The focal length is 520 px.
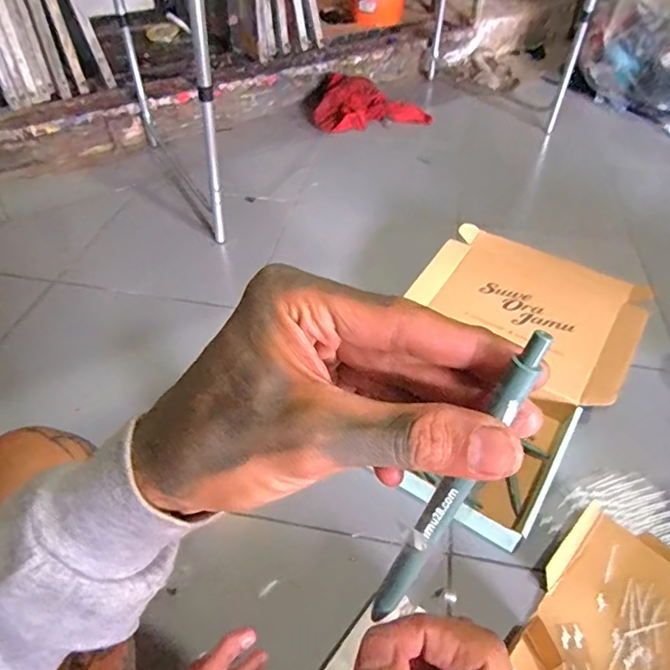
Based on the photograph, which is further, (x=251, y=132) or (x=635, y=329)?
(x=251, y=132)

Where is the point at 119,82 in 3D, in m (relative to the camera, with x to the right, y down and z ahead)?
(-0.612, -0.717, 1.472)

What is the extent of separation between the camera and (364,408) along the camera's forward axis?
173mm

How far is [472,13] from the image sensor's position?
1.781 meters

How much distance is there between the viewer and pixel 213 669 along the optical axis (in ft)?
1.685

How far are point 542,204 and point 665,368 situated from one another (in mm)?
1075

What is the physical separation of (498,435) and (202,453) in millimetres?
96

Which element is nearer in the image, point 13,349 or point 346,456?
point 346,456

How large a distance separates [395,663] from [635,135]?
1824mm

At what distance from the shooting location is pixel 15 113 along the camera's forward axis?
132.2 centimetres

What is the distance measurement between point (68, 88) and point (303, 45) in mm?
680

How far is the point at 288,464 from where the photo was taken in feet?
0.550

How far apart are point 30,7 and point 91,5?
0.674m

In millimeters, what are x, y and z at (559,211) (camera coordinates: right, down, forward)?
(779, -429, 1800)

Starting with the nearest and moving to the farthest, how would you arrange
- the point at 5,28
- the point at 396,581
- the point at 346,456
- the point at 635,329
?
1. the point at 346,456
2. the point at 396,581
3. the point at 635,329
4. the point at 5,28

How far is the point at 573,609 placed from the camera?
62.8 centimetres

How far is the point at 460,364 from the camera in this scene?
0.572ft

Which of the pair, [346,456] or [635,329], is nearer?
[346,456]

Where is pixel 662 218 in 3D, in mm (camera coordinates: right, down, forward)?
(1021, -364, 1616)

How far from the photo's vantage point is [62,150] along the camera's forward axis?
1.340m

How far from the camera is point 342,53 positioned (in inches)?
62.70

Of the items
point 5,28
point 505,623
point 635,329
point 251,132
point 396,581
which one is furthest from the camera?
point 251,132

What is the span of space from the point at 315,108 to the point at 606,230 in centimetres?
103.7
